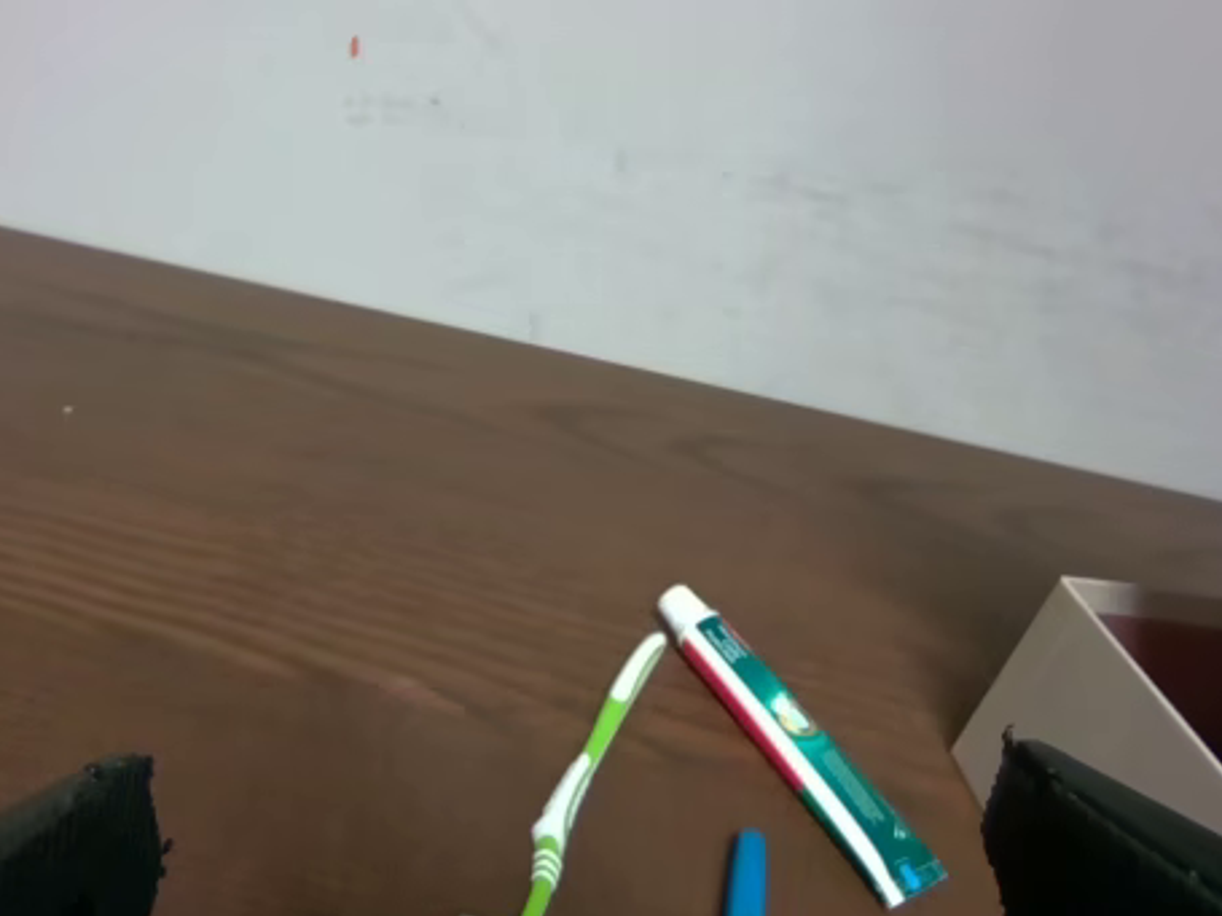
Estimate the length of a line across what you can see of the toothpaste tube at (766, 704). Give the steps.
Real size ≈ 14.3 cm
Edge pixels: (673, 590), (919, 892)
Apparent size = √((919 - 673)² + (892 - 590)²) = 390 px
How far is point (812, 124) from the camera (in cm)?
53.2
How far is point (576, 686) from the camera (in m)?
0.34
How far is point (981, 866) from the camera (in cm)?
30.7
